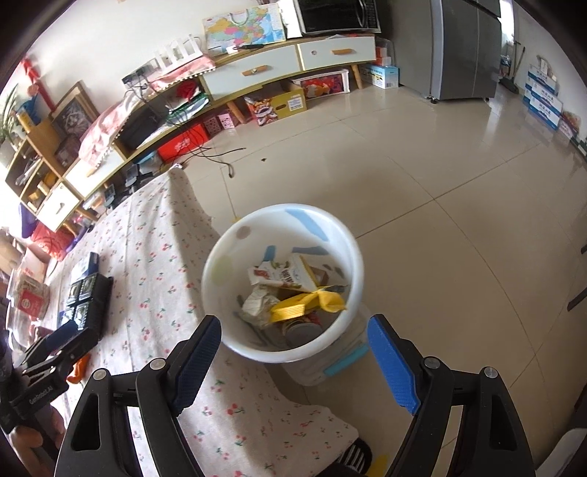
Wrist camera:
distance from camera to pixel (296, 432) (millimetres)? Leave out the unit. 228
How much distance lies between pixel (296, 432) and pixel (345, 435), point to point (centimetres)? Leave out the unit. 9
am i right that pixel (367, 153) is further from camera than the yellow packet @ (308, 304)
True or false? true
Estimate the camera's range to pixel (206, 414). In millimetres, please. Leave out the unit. 172
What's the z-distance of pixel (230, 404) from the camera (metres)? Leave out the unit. 0.18
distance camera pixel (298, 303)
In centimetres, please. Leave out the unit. 24
